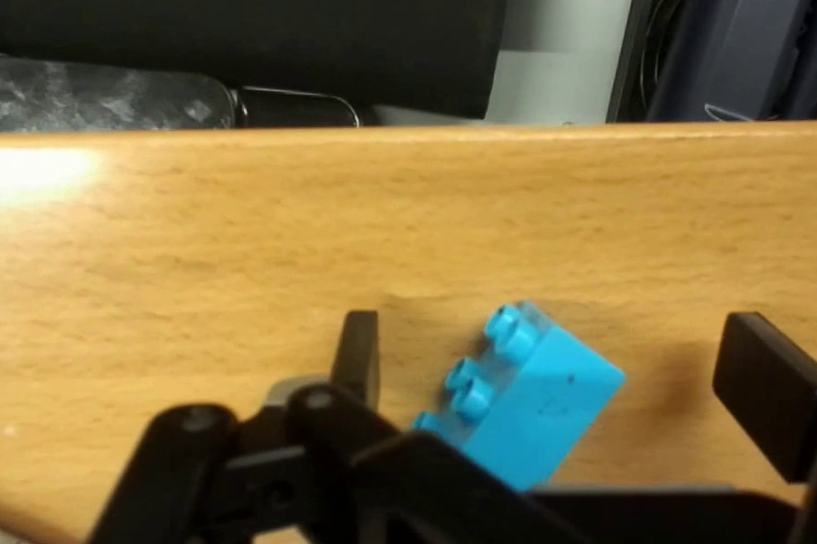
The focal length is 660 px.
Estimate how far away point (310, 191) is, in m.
0.165
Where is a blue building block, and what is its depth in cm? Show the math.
Pixel: (527, 395)
Opposite edges: (463, 358), (576, 442)
Size in pixels = √((576 - 463)² + (442 - 358)²) = 141 px
Actual size ≈ 3.5 cm
Distance = focal length × actual size / size in pixels = 660 × 3.5 / 141 = 16.4 cm
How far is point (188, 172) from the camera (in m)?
0.163
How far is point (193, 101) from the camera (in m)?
0.276
